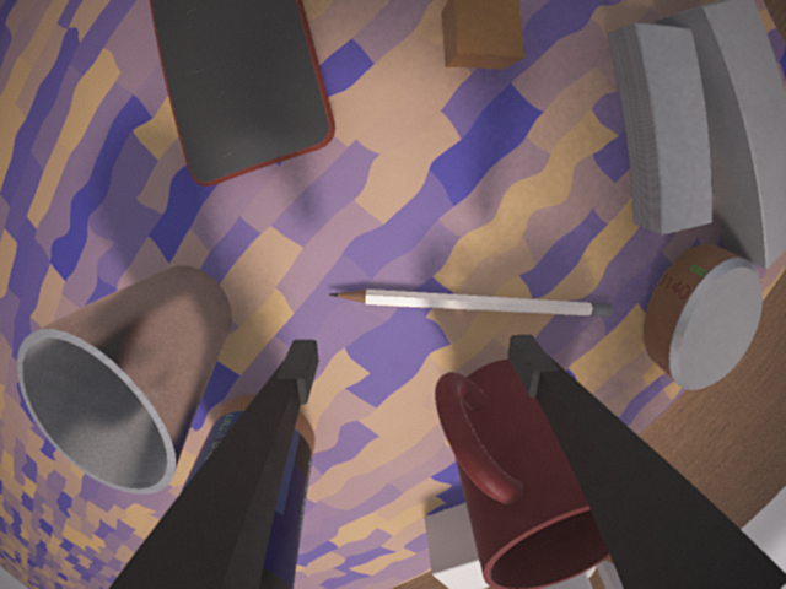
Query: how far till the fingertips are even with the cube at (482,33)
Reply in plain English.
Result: To be level with the cube at (482,33), the gripper must still advance 2.7 cm.
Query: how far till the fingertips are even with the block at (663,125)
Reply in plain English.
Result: To be level with the block at (663,125), the gripper must still advance 3.0 cm.
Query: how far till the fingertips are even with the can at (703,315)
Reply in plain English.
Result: To be level with the can at (703,315), the gripper must still advance 2.3 cm.
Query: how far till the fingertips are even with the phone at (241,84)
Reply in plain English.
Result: To be level with the phone at (241,84), the gripper must still advance 4.4 cm.
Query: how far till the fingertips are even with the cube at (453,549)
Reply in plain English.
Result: To be level with the cube at (453,549), the gripper must still advance 2.4 cm.
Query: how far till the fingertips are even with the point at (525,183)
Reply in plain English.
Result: To be level with the point at (525,183), the gripper must still advance 5.5 cm.
